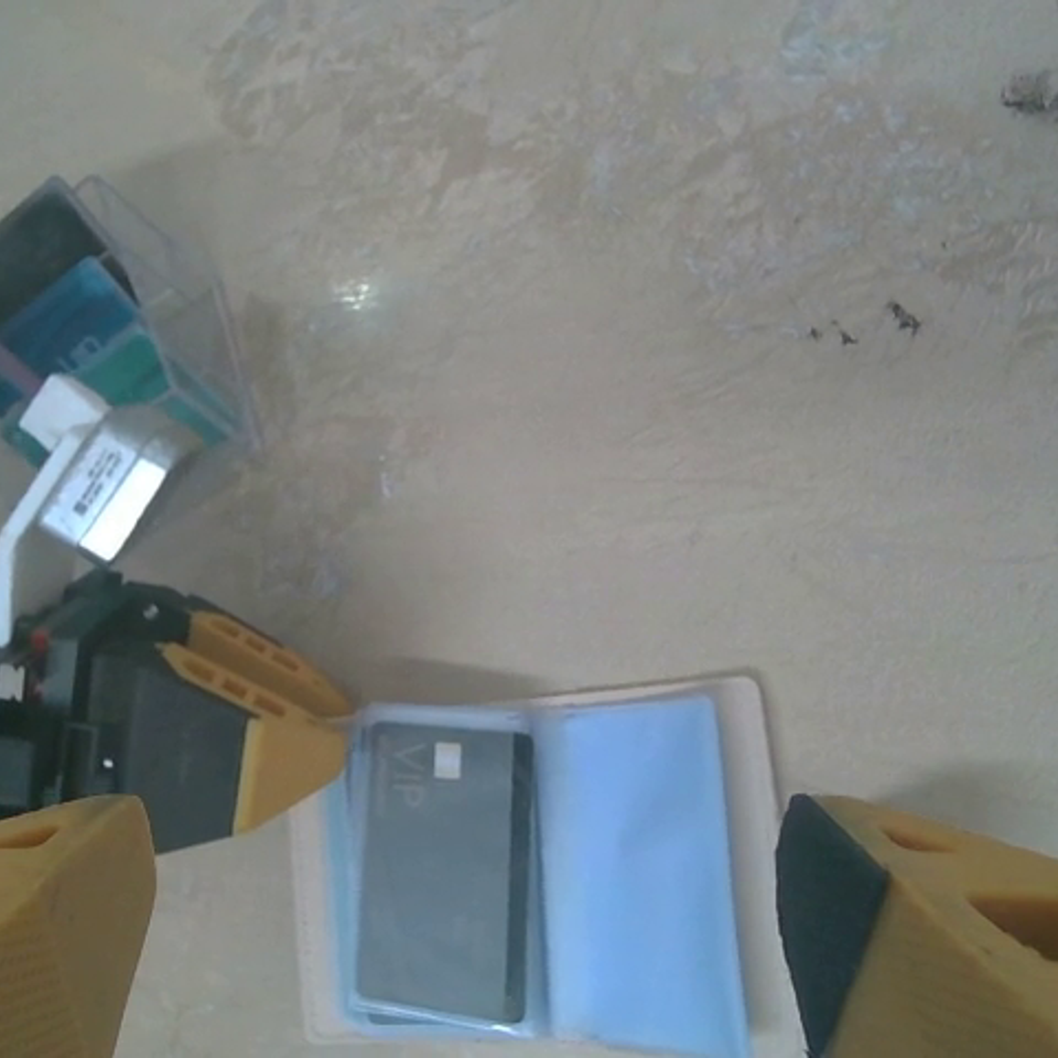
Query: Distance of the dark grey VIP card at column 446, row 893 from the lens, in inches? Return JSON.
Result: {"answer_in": 11.1}
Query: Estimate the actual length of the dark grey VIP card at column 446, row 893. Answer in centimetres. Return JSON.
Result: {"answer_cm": 9.0}
